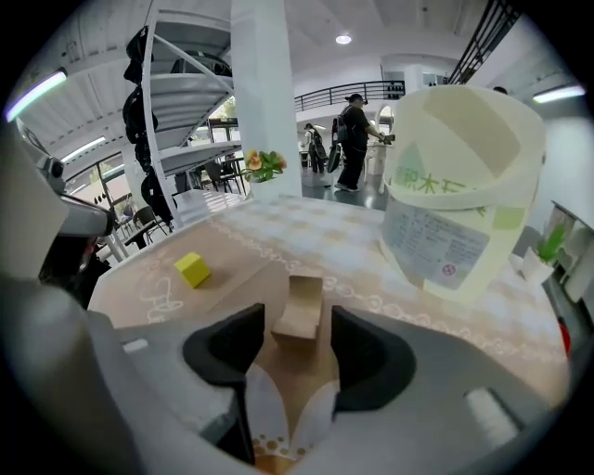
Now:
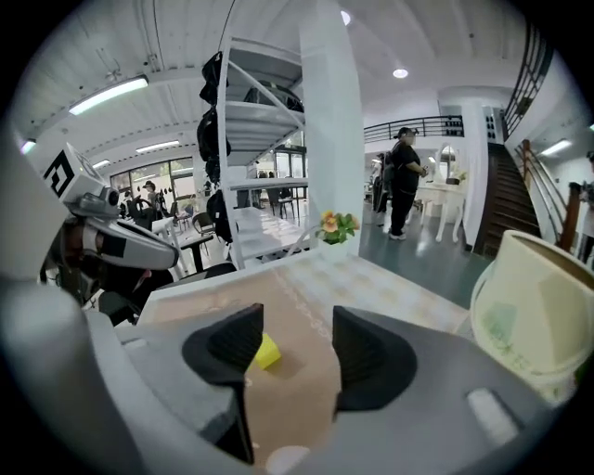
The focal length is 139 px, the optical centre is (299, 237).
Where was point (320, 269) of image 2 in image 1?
[255, 209]
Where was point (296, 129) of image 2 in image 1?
[226, 95]
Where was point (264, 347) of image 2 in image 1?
[191, 262]
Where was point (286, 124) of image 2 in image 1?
[215, 92]
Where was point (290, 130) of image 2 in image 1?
[220, 97]
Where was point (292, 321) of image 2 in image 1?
[225, 247]
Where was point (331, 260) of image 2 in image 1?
[266, 201]
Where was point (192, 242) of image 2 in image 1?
[135, 235]
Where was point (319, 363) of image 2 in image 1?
[250, 269]
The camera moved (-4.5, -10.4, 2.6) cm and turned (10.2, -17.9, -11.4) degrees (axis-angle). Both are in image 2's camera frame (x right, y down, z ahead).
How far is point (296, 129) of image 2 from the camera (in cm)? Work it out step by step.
Match in image 1: (226, 95)
Lens distortion: too large to triangulate
Depth by eye ≈ 89.0 cm
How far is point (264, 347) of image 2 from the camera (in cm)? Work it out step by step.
Match in image 1: (191, 262)
Lens distortion: too large to triangulate
Depth by eye ≈ 14.9 cm
